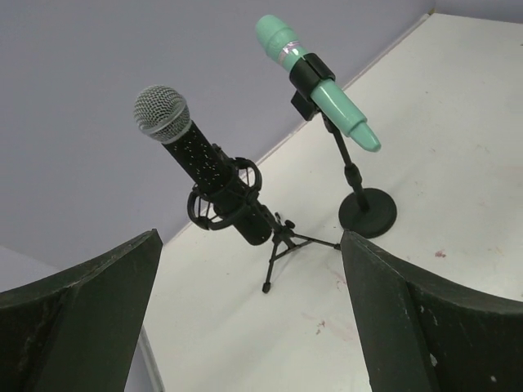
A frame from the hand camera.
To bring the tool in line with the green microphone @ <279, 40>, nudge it right.
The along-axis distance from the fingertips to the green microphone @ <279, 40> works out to 33.9 centimeters.
